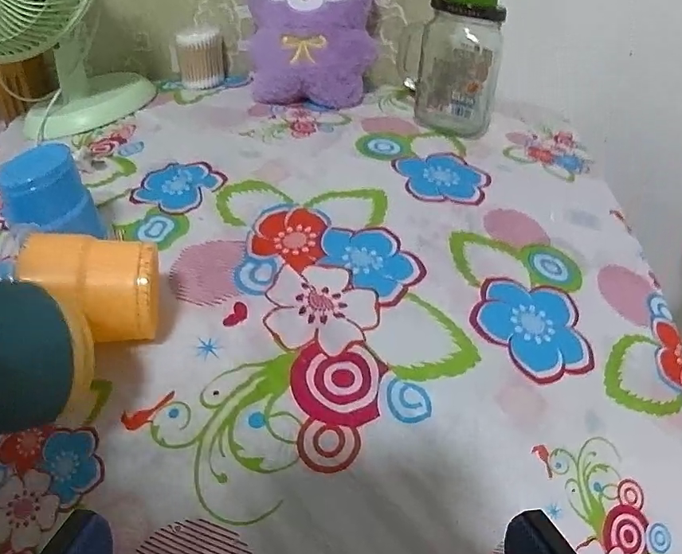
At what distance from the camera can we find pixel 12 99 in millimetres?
567

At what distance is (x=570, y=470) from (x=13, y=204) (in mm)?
341

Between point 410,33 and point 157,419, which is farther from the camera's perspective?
point 410,33

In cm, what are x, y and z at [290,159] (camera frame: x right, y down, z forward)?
(-4.2, -10.2, 41.4)

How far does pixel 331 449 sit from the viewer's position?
211 millimetres

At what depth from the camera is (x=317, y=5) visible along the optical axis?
450 millimetres

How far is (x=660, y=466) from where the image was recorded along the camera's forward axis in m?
0.209

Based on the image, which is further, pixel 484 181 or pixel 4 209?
pixel 484 181

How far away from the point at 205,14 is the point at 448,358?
52.6 centimetres

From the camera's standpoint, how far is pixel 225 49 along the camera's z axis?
57.3 centimetres

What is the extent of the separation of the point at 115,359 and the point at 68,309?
2.89 inches

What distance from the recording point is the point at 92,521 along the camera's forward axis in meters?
0.088

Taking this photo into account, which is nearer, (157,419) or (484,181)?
(157,419)

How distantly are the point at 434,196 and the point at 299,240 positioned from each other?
12.2cm

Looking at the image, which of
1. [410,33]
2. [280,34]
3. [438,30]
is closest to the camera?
[438,30]

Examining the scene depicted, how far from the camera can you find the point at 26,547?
0.160 m

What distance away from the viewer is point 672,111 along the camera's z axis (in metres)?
0.533

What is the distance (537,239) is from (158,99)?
449 mm

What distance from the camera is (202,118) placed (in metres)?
0.486

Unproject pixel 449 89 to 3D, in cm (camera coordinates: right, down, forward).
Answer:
(10.4, -18.3, 44.1)

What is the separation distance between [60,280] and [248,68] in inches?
18.48

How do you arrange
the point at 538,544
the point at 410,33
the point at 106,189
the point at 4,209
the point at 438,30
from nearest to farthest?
1. the point at 538,544
2. the point at 4,209
3. the point at 106,189
4. the point at 438,30
5. the point at 410,33

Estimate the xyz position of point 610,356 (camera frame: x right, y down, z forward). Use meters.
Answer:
(0.165, 0.041, 0.266)
